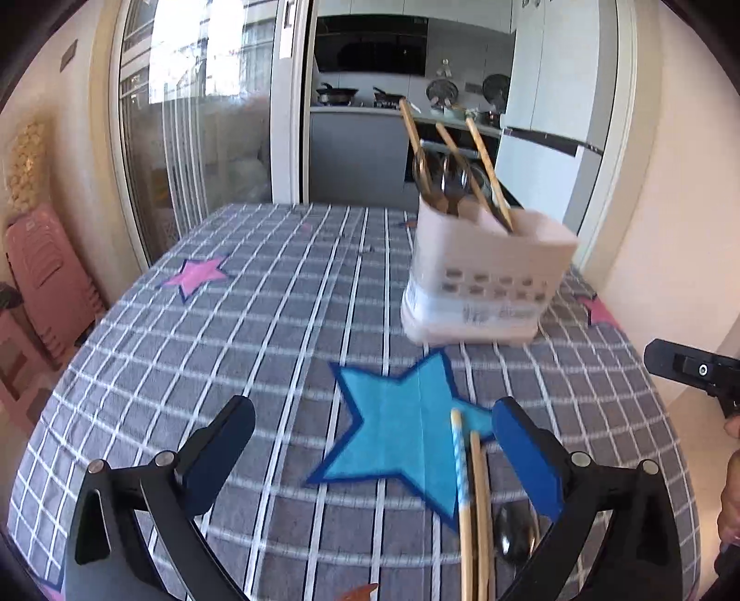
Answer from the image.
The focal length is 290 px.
Operator: Distance to point (527, 119) exceeds distance to point (407, 321) by how much?
Robot: about 48.0 cm
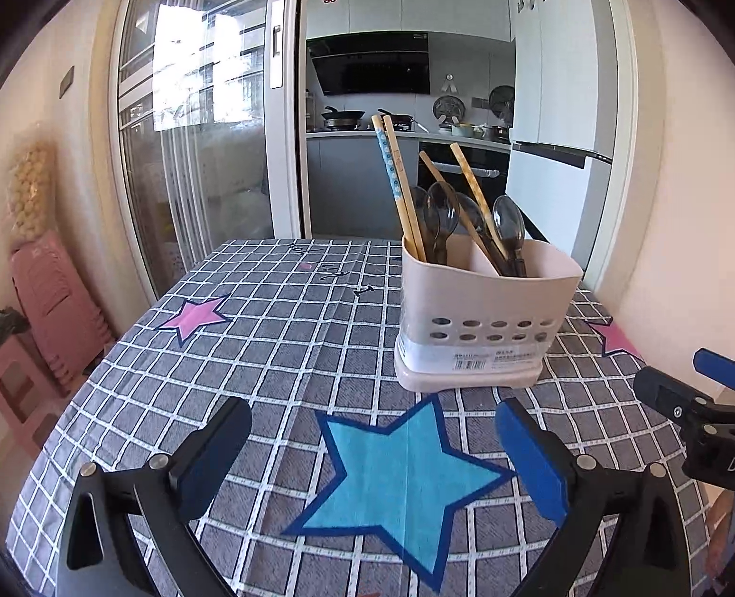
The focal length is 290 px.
Operator: Distance to point (465, 76) exceeds distance to point (259, 194) by how much?
Robot: about 103.3 cm
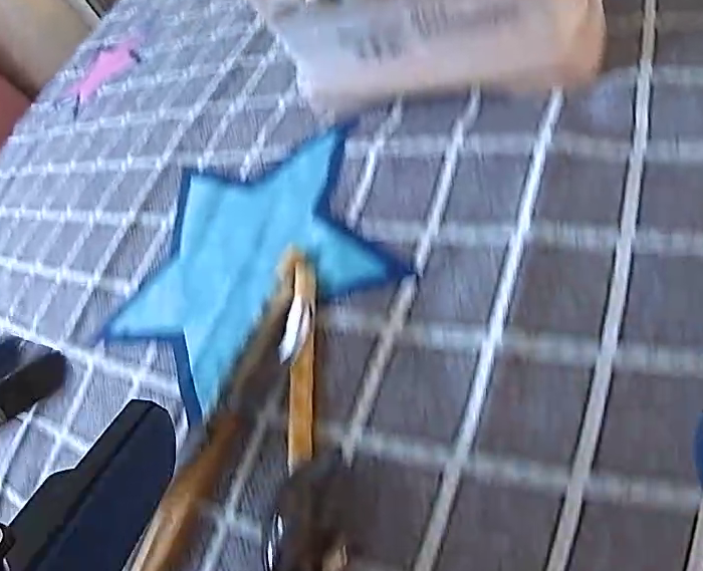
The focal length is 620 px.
Operator: Distance to point (129, 382) exceeds distance to point (680, 256) by how much?
Robot: about 8.9 cm
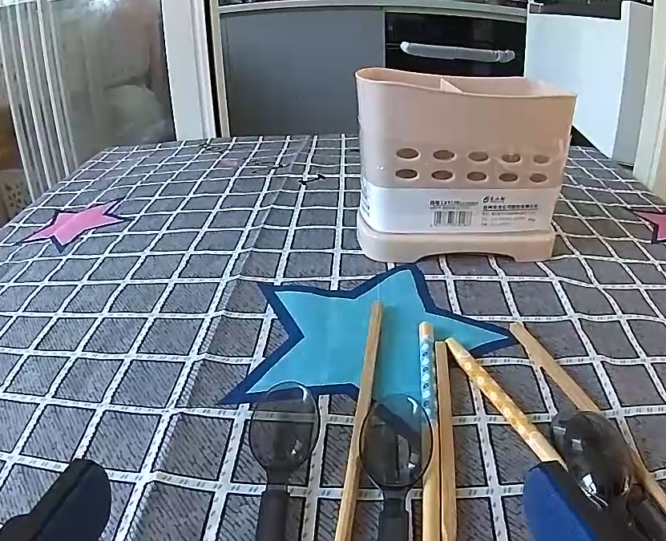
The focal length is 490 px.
Operator: Distance to point (587, 47) exceeds distance to point (553, 125) by how much?
Robot: about 48.5 cm
